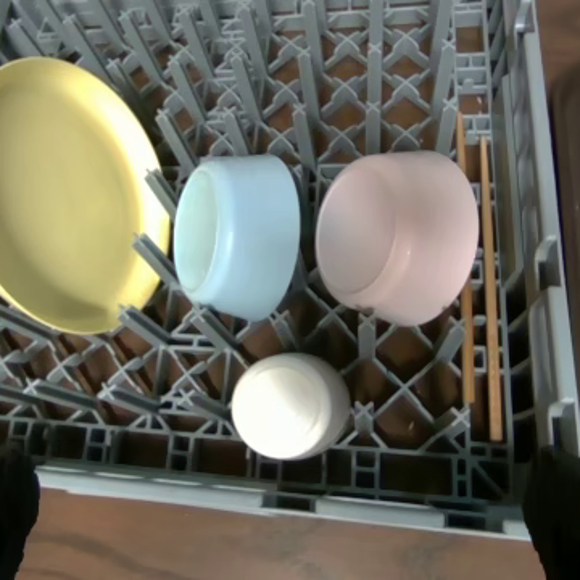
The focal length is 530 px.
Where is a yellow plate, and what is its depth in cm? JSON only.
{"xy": [52, 160], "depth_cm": 35.9}
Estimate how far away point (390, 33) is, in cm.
47.6
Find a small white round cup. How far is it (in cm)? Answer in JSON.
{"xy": [292, 400], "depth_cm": 29.2}
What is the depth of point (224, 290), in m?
0.332
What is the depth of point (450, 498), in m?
0.337
